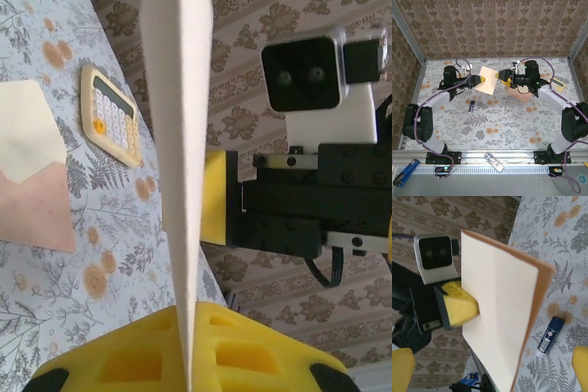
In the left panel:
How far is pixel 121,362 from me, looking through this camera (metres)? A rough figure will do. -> ~0.07 m
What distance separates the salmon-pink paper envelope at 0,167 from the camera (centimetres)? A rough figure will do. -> ~36 cm
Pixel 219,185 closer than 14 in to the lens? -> yes
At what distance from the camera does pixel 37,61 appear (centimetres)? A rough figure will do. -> ~47 cm
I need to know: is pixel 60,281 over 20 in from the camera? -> no
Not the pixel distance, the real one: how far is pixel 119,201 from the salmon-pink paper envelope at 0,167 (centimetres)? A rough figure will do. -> ~20 cm
